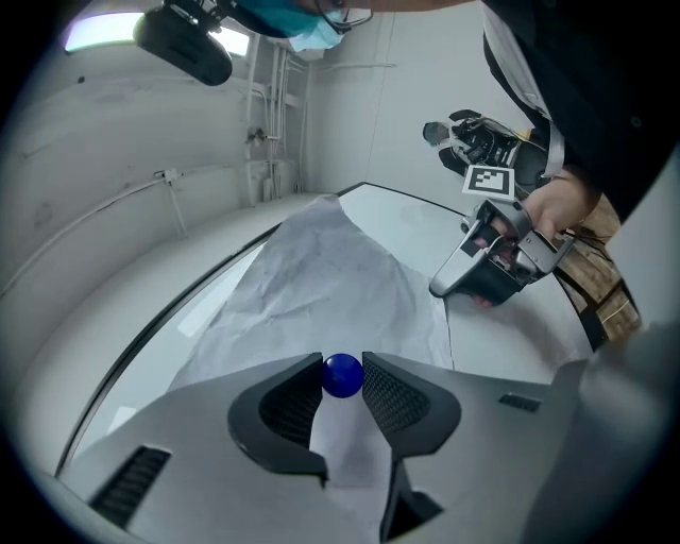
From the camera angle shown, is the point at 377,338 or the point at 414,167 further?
the point at 414,167

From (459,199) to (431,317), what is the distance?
2.155 m

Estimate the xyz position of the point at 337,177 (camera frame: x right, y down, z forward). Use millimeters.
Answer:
(-38, -1334, 2071)

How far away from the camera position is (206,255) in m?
0.933

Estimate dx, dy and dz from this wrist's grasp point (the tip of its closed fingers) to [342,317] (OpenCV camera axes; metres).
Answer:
(-0.005, -0.005, 0.060)

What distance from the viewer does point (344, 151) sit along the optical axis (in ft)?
6.008

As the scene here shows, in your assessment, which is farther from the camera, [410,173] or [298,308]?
[410,173]

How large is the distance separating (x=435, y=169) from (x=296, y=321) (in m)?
2.203

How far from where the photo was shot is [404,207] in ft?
1.477

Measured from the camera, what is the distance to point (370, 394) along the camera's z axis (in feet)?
0.302

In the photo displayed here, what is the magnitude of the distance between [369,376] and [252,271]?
187 millimetres

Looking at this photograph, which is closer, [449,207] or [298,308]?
[298,308]

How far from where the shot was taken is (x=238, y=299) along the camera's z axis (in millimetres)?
170

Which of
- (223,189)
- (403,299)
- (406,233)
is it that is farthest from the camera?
(223,189)

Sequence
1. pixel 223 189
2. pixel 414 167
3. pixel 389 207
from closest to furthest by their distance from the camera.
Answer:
pixel 389 207
pixel 223 189
pixel 414 167

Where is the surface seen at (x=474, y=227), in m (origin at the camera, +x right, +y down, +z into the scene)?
(0.164, -0.055, 0.159)

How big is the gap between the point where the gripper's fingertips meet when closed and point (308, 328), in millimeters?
62

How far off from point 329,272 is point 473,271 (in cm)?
17.8

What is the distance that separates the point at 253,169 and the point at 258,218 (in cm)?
60.3

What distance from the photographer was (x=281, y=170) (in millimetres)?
1796

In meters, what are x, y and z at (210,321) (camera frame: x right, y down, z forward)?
(-0.142, 0.054, 0.144)

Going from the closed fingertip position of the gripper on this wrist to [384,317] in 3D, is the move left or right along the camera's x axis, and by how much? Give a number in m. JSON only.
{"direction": "right", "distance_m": 0.041}

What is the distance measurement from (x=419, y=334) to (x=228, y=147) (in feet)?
6.290

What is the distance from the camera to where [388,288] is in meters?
0.200

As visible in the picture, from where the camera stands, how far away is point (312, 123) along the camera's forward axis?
1.732 metres

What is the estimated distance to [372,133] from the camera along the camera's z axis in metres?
1.588

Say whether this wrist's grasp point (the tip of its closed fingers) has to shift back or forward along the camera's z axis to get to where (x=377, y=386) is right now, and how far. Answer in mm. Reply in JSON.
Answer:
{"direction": "back", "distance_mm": 25}
